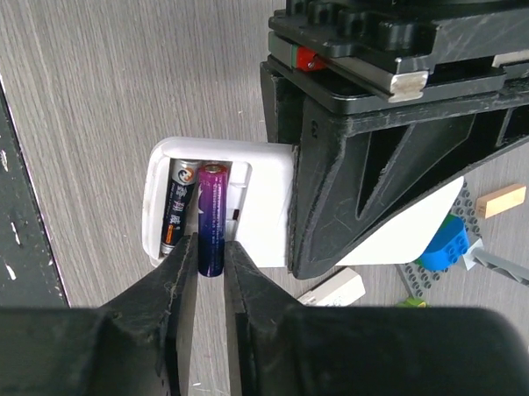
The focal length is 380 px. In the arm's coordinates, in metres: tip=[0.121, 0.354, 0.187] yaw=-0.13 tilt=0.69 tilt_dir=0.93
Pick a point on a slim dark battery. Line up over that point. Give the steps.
Slim dark battery: at (185, 166)
Going straight down, the gripper lands at: (209, 243)
Gap right in the image ≈ -0.011 m
Gap up in the image ≈ 0.033 m
Image right, in the arm's axes = (cos(yaw), sin(yaw)) = (cos(-0.13), sin(-0.13)) = (0.992, -0.130)
Image up, in the arm's axes = (-sin(yaw), cos(yaw)) = (0.130, 0.992)
Move = gap right × image right + gap up × image up = -0.011 × (0.992, -0.130) + 0.033 × (0.130, 0.992) = (-0.007, 0.034) m
Target = tip + move = (0.121, 0.354) + (-0.007, 0.034) = (0.114, 0.388) m
Distance to move = √((-0.007)² + 0.034²) = 0.035 m
Lined up before the move (within 0.02 m)? 0.035 ≥ 0.02, so no
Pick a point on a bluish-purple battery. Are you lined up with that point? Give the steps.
Bluish-purple battery: at (213, 173)
Going straight down, the gripper lands at: (209, 243)
Gap right in the image ≈ -0.003 m
Gap up in the image ≈ 0.031 m
Image right, in the arm's axes = (cos(yaw), sin(yaw)) = (cos(-0.13), sin(-0.13)) = (0.992, -0.130)
Image up, in the arm's axes = (-sin(yaw), cos(yaw)) = (0.130, 0.992)
Move = gap right × image right + gap up × image up = -0.003 × (0.992, -0.130) + 0.031 × (0.130, 0.992) = (0.001, 0.031) m
Target = tip + move = (0.121, 0.354) + (0.001, 0.031) = (0.122, 0.385) m
Distance to move = √(0.001² + 0.031²) = 0.031 m
Lined up (within 0.02 m)? 0.031 ≥ 0.02, so no
